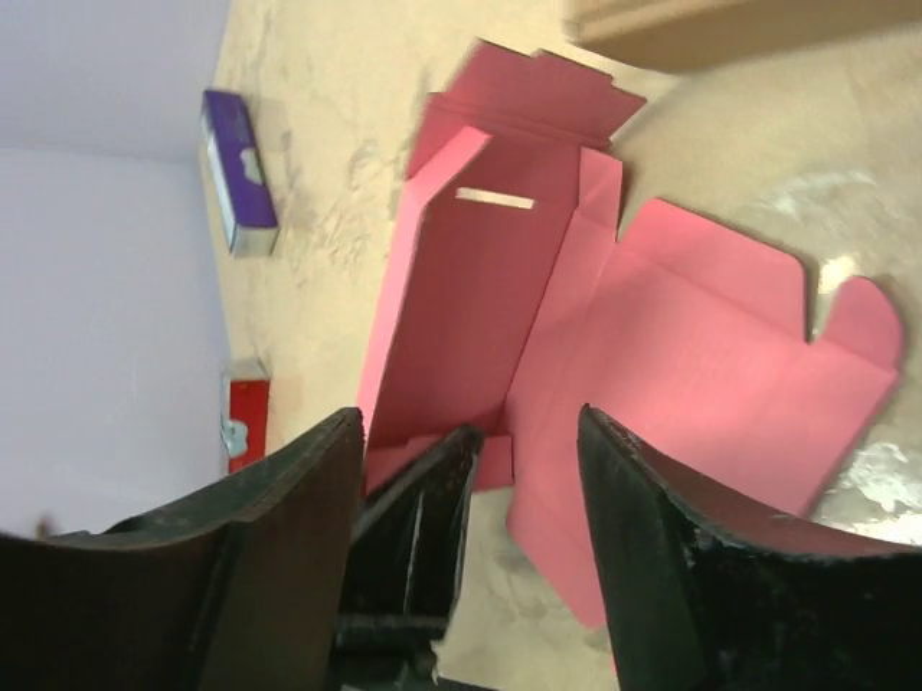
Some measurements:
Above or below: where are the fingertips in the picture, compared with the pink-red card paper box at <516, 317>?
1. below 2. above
1
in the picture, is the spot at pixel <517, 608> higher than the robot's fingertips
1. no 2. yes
1
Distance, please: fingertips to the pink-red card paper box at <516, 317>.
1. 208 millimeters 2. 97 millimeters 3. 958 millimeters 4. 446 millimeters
2
